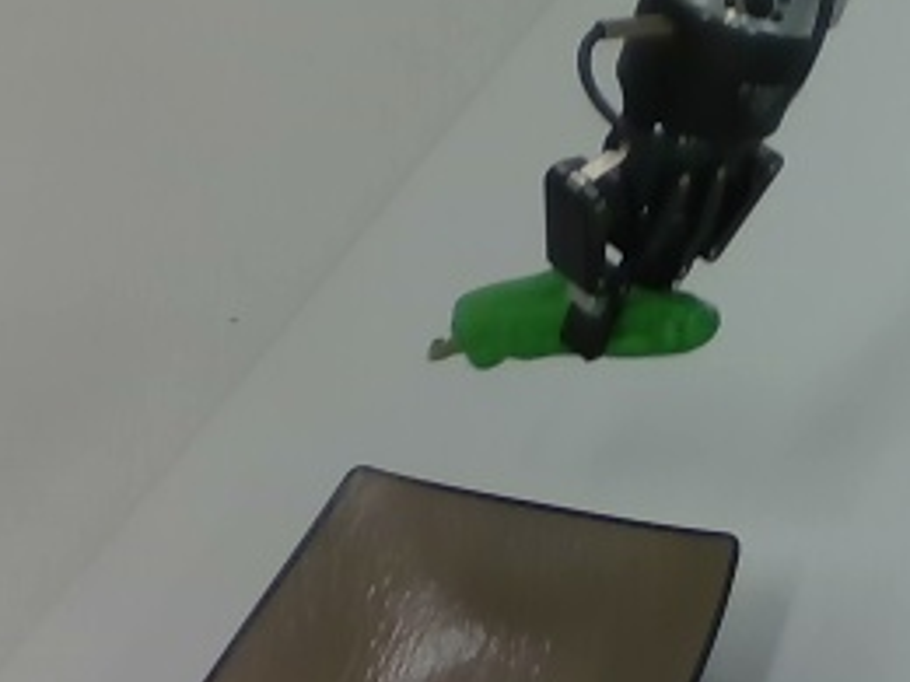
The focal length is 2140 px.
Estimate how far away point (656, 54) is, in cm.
86.8
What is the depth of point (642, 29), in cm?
87.5
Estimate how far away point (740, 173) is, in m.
0.961
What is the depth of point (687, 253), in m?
0.954
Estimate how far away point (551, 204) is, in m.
0.895
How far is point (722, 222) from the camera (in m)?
0.964
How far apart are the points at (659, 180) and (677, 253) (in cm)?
5.8
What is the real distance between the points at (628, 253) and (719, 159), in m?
0.056
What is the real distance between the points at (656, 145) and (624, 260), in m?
0.059
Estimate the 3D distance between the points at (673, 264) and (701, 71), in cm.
12.1
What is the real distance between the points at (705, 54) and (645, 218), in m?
0.086
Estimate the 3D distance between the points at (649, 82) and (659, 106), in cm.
1.1
